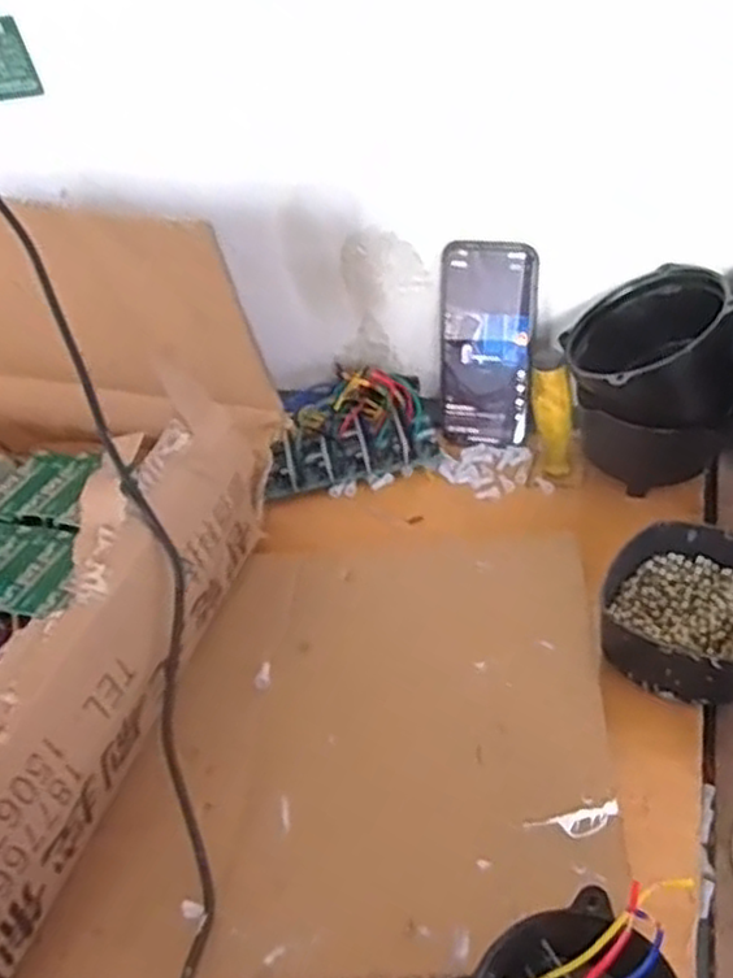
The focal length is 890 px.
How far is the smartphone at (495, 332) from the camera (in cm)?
75.1
